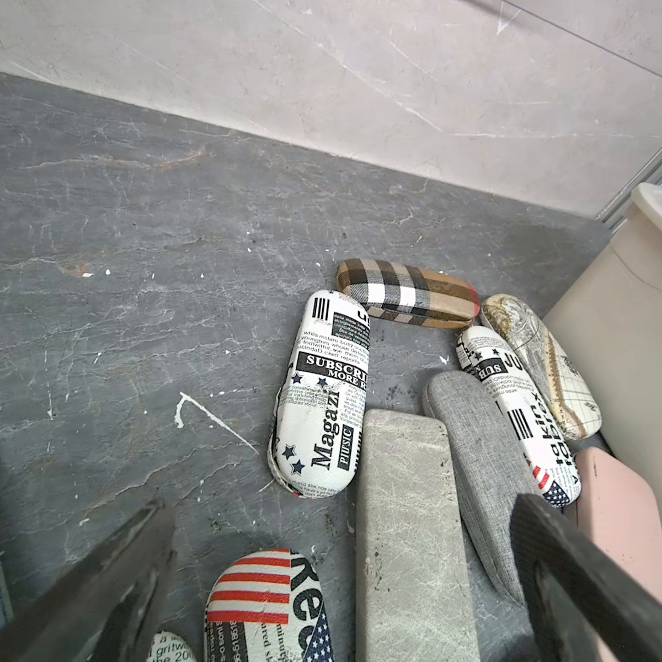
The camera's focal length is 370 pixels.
### To keep a napkin apart from the pink case at 619,515, which side of the photo, left or right, should it be placed on?
Left

### Suppose a robot must pull the grey fabric case at 476,459, not push it, so it lines up with the image centre. Which side of the grey fabric case at 476,459 should the gripper hold, left or right?
Left

